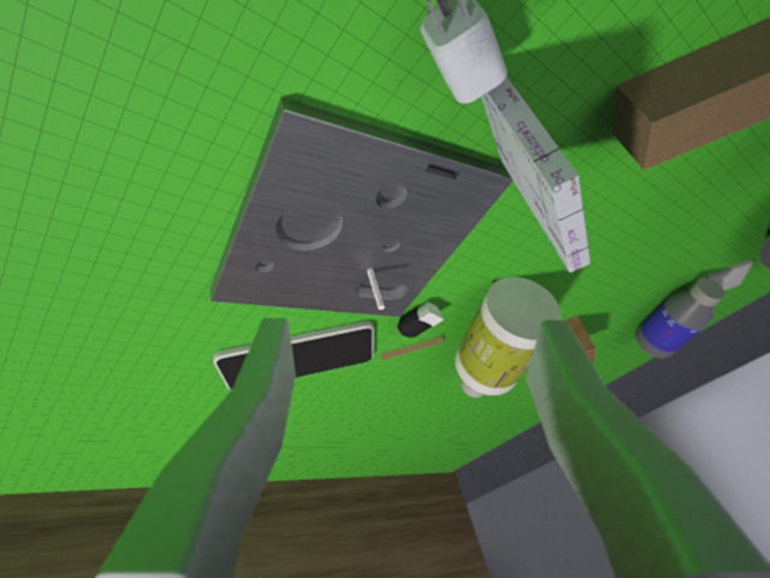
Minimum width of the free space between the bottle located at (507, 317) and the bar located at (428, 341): 1.7 centimetres
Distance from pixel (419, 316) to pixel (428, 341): 7.5 centimetres
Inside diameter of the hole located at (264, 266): 1.3 centimetres
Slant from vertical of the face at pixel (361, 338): 90 deg
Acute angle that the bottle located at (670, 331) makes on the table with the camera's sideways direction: 82 deg
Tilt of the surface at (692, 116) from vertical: 90 deg
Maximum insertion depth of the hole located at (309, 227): 0.6 centimetres
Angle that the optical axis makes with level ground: 35 deg
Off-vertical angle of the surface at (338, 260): 90 deg
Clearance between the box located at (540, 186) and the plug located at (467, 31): 0.7 centimetres
